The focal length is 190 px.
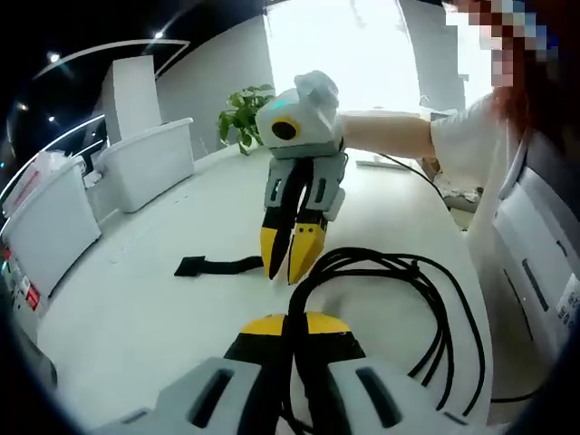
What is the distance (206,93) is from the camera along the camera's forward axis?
2.284 metres

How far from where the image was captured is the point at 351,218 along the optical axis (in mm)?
253

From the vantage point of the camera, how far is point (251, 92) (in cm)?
66.6

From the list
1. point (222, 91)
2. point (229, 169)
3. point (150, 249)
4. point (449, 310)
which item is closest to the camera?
point (449, 310)

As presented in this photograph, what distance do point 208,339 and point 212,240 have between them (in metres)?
0.157

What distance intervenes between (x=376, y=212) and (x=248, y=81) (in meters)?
2.670

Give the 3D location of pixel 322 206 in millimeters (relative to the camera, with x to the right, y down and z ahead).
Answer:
(22, -12, 159)

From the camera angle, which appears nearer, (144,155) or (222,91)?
(144,155)

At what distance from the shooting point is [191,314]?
15.3cm

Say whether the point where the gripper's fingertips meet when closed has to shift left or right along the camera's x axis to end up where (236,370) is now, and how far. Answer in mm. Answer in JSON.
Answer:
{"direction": "left", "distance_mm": 18}

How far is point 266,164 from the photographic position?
1.928 feet

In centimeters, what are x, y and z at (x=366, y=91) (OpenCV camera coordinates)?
(77.7, -143.6, 165.8)

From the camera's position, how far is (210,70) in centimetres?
203.8

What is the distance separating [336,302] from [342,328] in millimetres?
72

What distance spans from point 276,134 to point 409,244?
182mm

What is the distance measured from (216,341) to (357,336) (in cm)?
11.5

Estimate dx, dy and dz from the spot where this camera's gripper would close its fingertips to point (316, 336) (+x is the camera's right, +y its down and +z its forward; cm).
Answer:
(1.2, 0.3, -4.7)

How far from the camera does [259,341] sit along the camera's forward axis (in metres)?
0.071

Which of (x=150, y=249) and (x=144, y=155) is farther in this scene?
(x=144, y=155)

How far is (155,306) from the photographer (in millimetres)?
161

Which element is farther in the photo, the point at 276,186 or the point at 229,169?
the point at 229,169

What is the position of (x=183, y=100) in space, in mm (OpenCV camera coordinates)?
(-1996, -2142, 2454)

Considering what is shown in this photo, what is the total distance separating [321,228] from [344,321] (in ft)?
0.260

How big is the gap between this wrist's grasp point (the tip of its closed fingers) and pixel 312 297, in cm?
4.2

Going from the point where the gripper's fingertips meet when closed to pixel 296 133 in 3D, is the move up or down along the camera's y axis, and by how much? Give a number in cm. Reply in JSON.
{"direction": "up", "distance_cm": 12.4}

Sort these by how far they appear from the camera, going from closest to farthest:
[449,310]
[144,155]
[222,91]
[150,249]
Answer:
1. [449,310]
2. [150,249]
3. [144,155]
4. [222,91]

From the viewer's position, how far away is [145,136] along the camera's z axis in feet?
1.294
